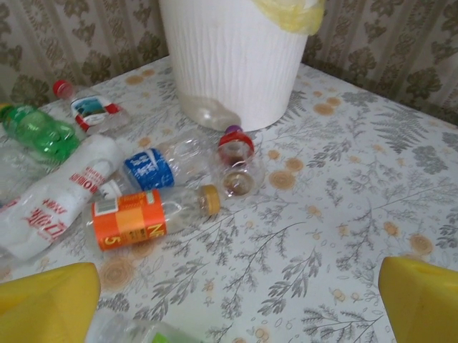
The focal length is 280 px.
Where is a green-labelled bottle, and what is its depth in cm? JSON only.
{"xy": [27, 124], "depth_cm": 41.4}
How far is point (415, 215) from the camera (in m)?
0.39
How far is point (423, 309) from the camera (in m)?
0.07
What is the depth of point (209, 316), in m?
0.30
